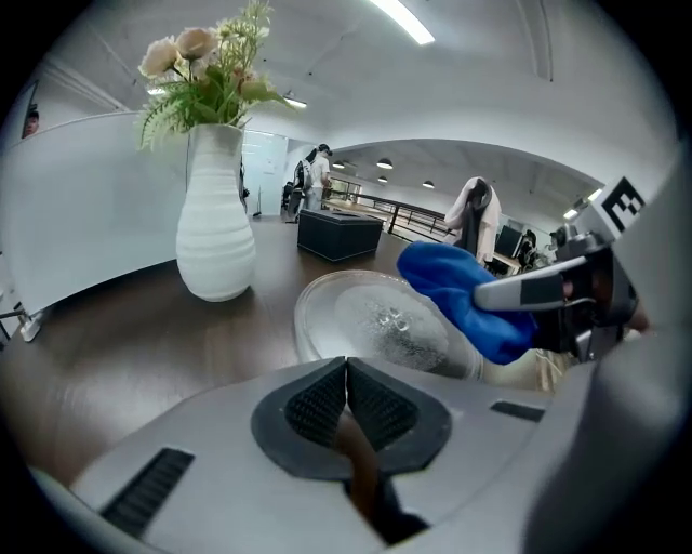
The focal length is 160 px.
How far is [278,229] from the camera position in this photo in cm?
51.0

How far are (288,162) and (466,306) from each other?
18.205ft

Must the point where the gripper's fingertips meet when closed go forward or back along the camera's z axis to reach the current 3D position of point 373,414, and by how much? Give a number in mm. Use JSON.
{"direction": "back", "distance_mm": 38}

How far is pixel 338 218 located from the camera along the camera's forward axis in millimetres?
315

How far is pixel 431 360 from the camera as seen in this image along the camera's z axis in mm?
160

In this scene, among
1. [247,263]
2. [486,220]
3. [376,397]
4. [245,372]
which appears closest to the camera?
[376,397]

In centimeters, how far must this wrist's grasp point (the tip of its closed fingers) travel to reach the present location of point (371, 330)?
8.5

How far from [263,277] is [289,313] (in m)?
0.097

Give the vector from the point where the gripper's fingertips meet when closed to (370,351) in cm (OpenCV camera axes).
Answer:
(1.9, 2.6, 5.3)

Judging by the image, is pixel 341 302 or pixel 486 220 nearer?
pixel 341 302

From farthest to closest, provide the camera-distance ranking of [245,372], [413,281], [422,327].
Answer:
[422,327]
[413,281]
[245,372]

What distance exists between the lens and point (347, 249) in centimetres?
36.4

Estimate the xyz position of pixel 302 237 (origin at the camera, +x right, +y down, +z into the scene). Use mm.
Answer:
(-102, -94, 380)

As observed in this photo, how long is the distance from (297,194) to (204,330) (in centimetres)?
260.3

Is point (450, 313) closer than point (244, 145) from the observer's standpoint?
Yes

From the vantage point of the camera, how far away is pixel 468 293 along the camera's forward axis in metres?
0.130

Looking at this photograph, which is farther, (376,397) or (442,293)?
(442,293)

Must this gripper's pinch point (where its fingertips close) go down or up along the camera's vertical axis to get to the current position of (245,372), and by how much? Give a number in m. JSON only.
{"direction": "down", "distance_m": 0.032}

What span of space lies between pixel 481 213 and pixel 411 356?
770 mm

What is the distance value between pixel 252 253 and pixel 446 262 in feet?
0.738

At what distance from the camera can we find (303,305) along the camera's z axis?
0.201 meters

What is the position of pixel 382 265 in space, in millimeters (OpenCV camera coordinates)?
(93, -27, 397)

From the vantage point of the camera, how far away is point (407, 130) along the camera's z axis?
2297 mm

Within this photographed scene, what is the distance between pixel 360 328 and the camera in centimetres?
19.1

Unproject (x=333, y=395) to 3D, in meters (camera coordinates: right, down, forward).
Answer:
(-0.006, 0.071, 0.084)

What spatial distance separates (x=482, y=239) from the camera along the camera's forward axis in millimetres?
669

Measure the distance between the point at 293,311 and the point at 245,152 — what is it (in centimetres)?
522.9
